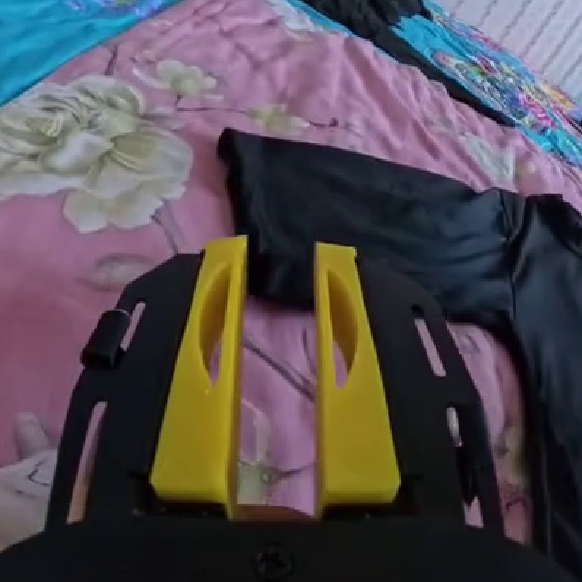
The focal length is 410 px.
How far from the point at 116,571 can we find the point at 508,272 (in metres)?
0.438

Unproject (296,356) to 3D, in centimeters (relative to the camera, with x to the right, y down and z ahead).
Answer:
(0.3, 3.9, 24.4)

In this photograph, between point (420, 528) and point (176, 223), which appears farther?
point (176, 223)

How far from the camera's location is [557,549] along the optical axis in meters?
0.227

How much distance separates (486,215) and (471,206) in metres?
0.024

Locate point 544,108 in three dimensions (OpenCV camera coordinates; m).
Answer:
(0.882, -0.602, 1.163)

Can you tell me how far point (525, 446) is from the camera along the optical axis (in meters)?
0.282

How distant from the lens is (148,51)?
0.403 metres

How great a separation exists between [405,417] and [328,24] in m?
0.842

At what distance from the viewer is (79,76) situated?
0.338m

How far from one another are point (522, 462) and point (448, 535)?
28.6 centimetres

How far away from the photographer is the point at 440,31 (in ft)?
3.972

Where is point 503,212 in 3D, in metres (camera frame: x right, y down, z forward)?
(0.271, -0.094, 0.474)

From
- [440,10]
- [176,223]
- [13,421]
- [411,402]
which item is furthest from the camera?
[440,10]

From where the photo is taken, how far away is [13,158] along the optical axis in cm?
24.1

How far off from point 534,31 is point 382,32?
159.3 cm

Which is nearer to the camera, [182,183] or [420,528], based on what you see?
[420,528]

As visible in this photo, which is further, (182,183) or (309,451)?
(182,183)

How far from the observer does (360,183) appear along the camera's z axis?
37.9 cm

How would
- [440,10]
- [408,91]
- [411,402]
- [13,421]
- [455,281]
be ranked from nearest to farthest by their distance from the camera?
[411,402]
[13,421]
[455,281]
[408,91]
[440,10]

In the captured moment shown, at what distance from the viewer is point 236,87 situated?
1.377ft

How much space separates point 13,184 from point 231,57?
341 mm

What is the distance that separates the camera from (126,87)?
353mm
